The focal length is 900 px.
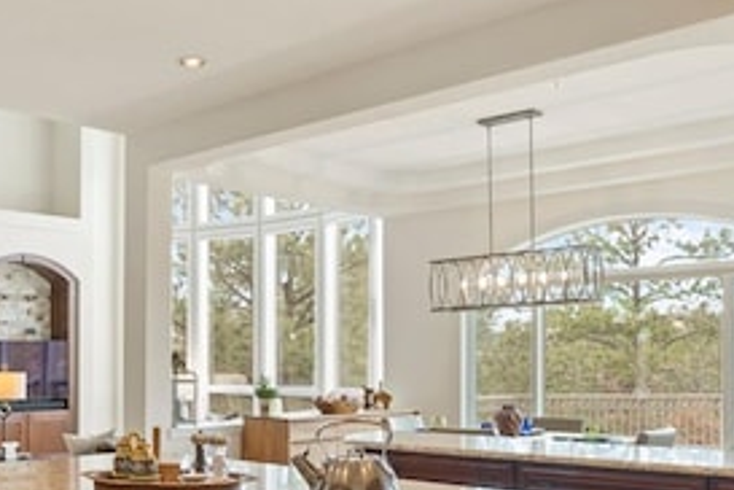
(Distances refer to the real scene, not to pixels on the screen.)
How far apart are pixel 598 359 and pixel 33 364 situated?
6.36 metres

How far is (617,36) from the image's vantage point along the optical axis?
4301 millimetres

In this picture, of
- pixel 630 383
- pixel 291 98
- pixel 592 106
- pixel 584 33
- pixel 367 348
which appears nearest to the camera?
pixel 584 33

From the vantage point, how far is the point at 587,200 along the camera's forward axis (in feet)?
26.8

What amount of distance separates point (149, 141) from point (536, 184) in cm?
357

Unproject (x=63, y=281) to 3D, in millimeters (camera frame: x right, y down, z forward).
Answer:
(-3792, 428, 10906)

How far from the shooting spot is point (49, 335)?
1083 cm

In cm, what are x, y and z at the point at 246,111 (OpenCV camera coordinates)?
(-76, -80, 568)

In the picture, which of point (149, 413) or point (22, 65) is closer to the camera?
point (22, 65)

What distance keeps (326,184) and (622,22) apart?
4.38 meters

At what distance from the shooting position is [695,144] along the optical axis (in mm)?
7499

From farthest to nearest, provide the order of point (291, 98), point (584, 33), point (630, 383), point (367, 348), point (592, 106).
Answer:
1. point (367, 348)
2. point (630, 383)
3. point (592, 106)
4. point (291, 98)
5. point (584, 33)

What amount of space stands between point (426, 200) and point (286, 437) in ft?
9.66

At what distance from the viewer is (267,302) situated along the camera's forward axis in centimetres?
1065

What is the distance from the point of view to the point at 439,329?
8851 millimetres

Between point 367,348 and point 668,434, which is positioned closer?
point 668,434

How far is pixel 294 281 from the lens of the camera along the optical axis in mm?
10475

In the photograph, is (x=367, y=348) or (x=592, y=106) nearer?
(x=592, y=106)

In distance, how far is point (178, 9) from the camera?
13.9 feet

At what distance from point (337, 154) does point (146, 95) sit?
2.73 m

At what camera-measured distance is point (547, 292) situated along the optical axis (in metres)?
6.00

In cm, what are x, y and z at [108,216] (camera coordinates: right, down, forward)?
(-335, -38, 1151)

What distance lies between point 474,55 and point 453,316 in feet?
14.3
